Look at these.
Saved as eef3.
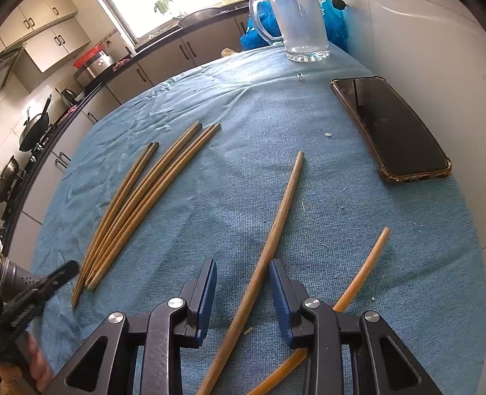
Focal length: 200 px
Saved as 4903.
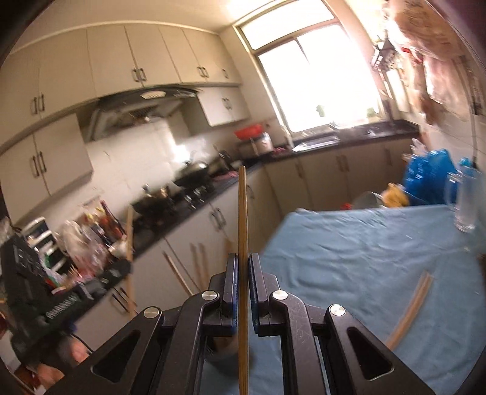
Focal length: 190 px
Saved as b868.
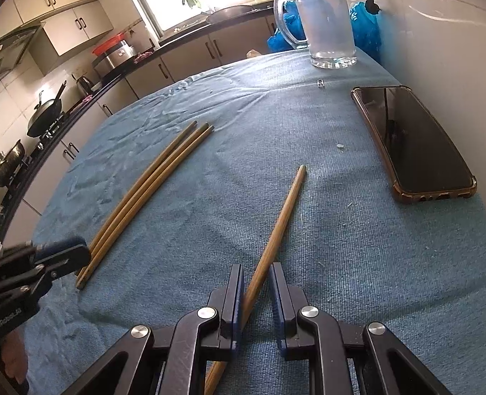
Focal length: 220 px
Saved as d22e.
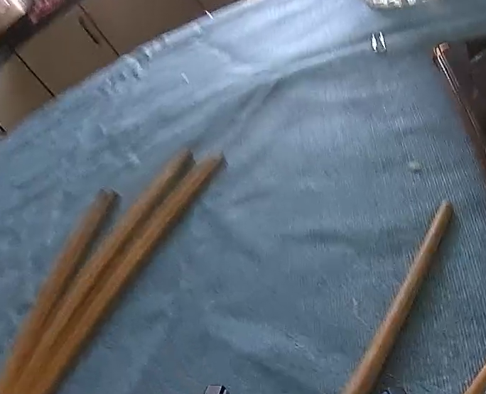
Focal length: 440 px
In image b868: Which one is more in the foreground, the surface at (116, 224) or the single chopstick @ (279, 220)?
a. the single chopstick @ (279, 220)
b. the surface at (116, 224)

a

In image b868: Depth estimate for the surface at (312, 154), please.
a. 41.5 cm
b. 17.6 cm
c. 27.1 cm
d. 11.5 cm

b

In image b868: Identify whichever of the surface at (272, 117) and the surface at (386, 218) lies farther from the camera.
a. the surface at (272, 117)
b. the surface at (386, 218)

a

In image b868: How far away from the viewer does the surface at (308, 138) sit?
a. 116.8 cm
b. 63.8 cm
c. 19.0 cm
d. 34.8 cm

c

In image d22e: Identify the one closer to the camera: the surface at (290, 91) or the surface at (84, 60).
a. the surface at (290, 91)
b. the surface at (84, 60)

a

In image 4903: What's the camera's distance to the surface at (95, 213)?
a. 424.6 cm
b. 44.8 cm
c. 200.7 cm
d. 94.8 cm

d

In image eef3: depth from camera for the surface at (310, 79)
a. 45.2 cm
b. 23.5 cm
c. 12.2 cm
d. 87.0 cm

b

